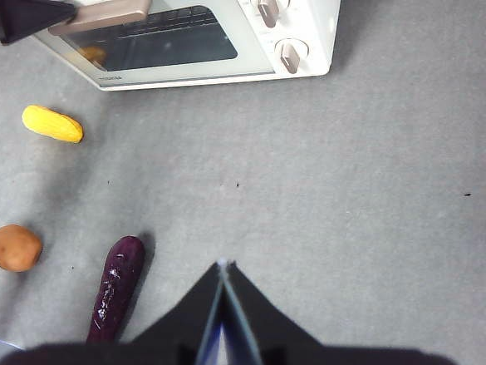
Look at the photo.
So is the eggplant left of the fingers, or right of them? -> My answer: left.
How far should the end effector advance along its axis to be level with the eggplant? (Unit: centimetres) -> Something like 27.9 cm.
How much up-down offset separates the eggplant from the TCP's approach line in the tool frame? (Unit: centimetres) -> 19.7 cm down in the wrist view.
